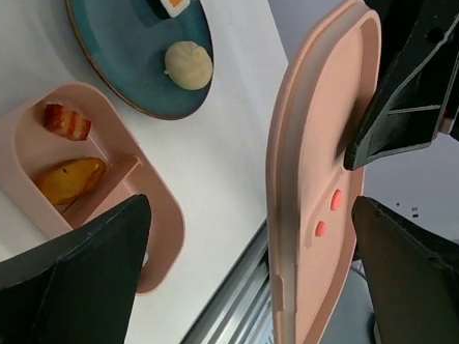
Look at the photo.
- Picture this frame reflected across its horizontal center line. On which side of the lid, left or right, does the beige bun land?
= left
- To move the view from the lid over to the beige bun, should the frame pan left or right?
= left
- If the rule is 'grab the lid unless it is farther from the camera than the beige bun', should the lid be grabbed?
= yes
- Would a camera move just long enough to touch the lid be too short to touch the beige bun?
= yes
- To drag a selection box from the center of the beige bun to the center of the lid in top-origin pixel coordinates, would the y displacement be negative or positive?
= positive
